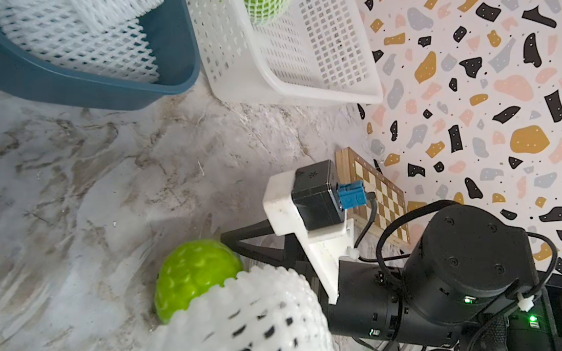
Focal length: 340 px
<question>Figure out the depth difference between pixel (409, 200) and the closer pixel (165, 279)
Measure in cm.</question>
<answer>49.7 cm.</answer>
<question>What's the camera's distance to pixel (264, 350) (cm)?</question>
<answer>Looks like 9.5 cm.</answer>
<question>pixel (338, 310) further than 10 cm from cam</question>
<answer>Yes.</answer>
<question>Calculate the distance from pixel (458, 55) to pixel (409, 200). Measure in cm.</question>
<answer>Approximately 30.4 cm.</answer>
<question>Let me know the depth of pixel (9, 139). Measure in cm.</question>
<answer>It's roughly 26.5 cm from the lens.</answer>
